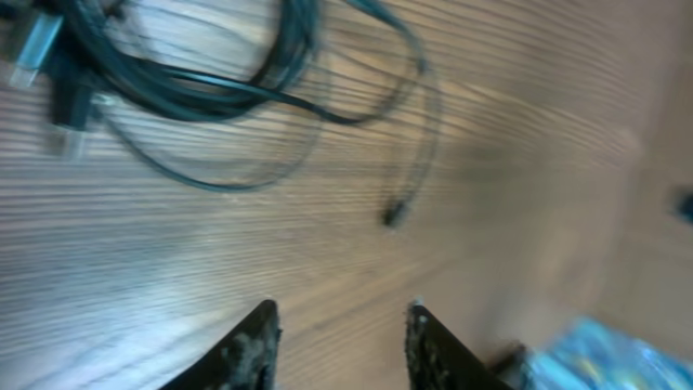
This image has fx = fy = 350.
For alignment with the plug at (39, 22), the direction of travel is left.
Moving straight along its axis, the tool tip reaches the level of the plug at (39, 22) after 2.8 in.
